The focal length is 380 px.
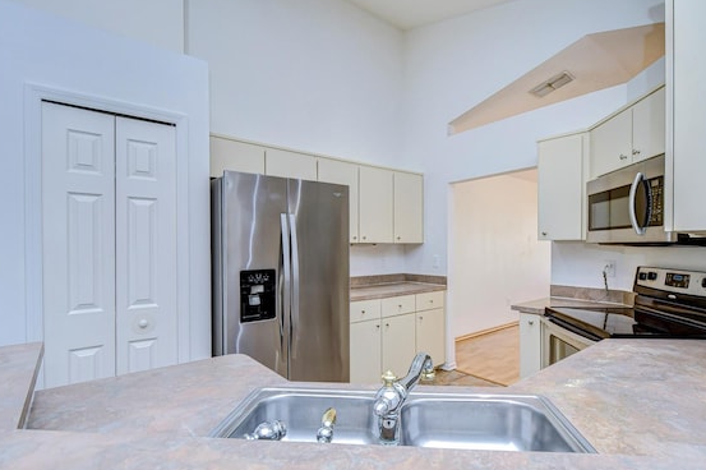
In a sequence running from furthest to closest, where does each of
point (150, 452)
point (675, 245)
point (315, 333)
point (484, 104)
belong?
point (484, 104), point (315, 333), point (675, 245), point (150, 452)

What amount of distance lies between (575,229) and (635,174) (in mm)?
789

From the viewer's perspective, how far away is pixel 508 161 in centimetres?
344

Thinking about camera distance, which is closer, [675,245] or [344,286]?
[675,245]

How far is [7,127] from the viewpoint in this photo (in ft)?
6.12

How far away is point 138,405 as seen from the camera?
97 cm

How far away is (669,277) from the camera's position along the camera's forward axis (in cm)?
211

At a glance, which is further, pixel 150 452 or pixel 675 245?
pixel 675 245

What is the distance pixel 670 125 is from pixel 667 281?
3.78ft

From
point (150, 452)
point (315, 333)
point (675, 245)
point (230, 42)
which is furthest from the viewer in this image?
point (230, 42)

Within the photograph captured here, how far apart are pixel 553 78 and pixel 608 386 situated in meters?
3.27

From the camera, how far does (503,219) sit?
5.67 m

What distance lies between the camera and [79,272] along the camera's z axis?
204 centimetres

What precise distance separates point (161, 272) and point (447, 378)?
2.77 metres

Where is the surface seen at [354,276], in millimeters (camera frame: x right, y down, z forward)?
(22, 430, 3940)

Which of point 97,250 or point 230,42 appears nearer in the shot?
point 97,250

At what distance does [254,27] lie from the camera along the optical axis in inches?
130

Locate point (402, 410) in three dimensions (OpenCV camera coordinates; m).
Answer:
(0.13, 0.47, 1.01)

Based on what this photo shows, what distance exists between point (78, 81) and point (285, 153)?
139 cm

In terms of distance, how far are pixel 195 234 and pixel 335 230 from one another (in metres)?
0.93

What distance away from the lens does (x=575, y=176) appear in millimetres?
2655

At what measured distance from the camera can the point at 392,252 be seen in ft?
14.1

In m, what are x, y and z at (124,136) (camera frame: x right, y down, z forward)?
(-1.26, -0.55, 2.18)
